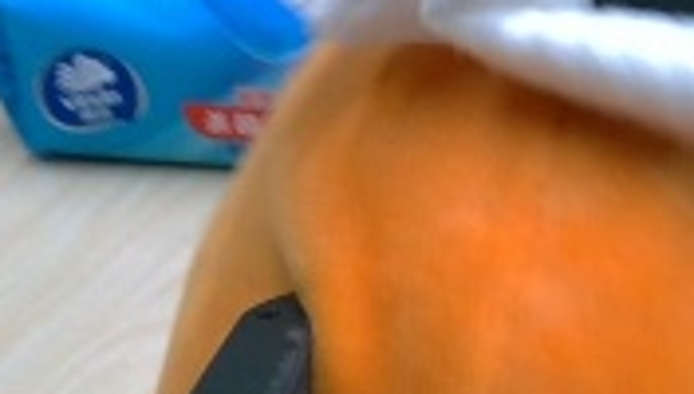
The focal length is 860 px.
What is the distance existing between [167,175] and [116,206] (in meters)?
0.023

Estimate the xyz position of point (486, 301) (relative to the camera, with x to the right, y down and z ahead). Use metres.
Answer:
(0.013, 0.010, 0.078)

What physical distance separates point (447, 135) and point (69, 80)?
0.783 feet

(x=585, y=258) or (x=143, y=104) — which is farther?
(x=143, y=104)

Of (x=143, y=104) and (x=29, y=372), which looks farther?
(x=143, y=104)

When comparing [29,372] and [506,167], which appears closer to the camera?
[506,167]

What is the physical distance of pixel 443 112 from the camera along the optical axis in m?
0.085

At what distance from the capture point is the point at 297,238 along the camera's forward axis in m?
0.090

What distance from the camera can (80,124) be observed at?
12.11 inches

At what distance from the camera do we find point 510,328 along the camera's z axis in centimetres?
7.7

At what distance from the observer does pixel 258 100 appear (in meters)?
0.291

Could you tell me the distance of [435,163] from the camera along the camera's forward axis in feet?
0.274

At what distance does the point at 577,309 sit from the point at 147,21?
9.26 inches

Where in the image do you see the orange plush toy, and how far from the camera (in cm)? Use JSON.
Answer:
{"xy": [550, 313], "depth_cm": 7.7}

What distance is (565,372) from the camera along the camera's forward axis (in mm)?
76

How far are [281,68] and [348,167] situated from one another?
202 millimetres

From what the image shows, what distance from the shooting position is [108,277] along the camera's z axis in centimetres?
27.4

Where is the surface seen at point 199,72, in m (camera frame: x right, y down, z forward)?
(-0.046, -0.039, 0.290)
